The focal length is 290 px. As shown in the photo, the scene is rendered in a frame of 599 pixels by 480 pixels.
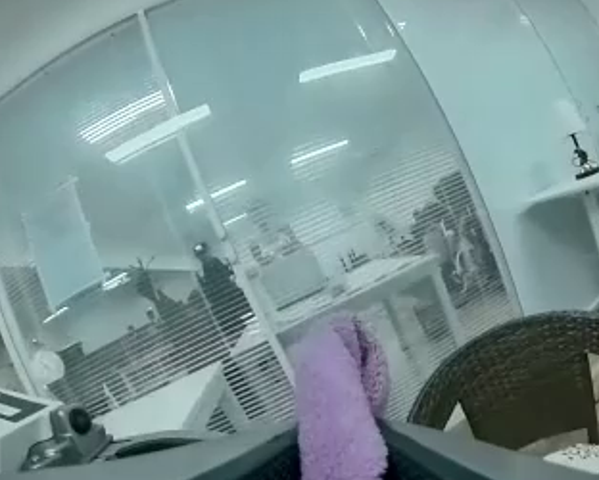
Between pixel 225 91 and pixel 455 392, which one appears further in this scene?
pixel 225 91

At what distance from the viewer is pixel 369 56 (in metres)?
1.273

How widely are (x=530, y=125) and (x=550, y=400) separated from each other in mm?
1553

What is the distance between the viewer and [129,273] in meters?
1.140

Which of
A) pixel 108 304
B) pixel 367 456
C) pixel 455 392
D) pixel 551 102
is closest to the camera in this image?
pixel 367 456

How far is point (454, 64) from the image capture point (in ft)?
4.290

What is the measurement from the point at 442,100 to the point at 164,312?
158.6cm

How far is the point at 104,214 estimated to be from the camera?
1154 millimetres

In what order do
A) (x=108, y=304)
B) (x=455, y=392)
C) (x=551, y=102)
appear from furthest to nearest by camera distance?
(x=551, y=102)
(x=108, y=304)
(x=455, y=392)

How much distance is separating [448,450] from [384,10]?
1.834 metres

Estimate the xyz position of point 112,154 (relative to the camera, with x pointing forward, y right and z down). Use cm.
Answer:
(117.1, -81.0, -38.1)

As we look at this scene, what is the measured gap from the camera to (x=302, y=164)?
120.2cm

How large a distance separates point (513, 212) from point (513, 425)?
1169 mm

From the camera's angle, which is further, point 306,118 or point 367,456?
point 306,118

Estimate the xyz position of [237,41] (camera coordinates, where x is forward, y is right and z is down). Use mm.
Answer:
(1234, -302, -912)

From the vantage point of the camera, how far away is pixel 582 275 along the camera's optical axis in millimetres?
1214

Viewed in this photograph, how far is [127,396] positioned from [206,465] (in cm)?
136.5

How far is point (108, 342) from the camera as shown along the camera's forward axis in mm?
1098

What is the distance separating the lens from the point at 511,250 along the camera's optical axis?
1.210m

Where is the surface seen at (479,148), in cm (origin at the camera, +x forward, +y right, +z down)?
(125.7, 86.4, -47.5)

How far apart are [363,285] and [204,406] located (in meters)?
0.753

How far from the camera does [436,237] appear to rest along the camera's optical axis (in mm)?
1209

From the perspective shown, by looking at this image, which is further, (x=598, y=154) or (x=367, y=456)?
(x=598, y=154)
